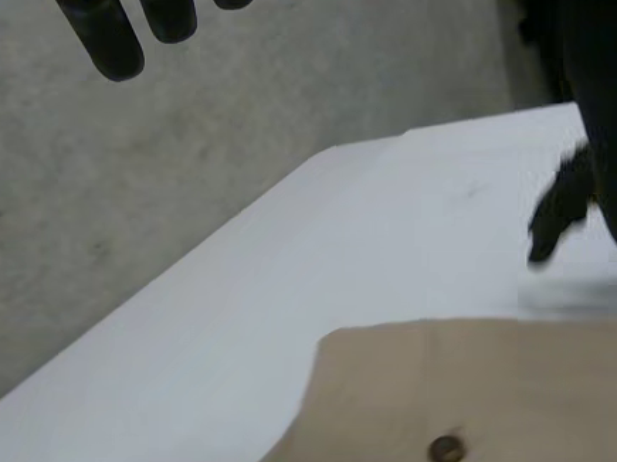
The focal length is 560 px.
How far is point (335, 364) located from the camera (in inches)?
16.33

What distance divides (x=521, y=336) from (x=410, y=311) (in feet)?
0.313

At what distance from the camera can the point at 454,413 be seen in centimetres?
32.9

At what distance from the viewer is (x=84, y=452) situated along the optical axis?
1.473 feet

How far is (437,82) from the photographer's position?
130.3cm

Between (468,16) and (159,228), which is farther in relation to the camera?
(468,16)

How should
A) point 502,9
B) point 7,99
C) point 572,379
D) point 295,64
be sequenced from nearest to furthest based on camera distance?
point 572,379 < point 7,99 < point 295,64 < point 502,9

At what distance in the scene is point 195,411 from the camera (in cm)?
43.6

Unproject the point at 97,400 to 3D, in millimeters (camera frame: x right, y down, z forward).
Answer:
(-189, 152, 517)

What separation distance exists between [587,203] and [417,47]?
1039 mm

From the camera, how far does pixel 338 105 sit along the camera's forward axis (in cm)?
103.2

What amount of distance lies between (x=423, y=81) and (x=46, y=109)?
2.820ft

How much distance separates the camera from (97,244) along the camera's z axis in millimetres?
690

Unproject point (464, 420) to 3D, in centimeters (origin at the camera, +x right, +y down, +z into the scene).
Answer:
(9.0, 10.9, 32.2)

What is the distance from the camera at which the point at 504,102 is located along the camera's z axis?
158.7cm

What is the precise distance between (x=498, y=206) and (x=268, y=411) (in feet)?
0.948

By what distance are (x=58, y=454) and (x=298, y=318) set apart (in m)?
0.218

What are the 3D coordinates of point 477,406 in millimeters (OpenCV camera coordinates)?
(99, 102, 327)

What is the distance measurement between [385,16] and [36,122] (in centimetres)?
77.3

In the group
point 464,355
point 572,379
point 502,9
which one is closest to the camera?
point 572,379

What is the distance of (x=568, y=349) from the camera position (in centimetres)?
33.6

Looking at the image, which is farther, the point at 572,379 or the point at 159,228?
the point at 159,228
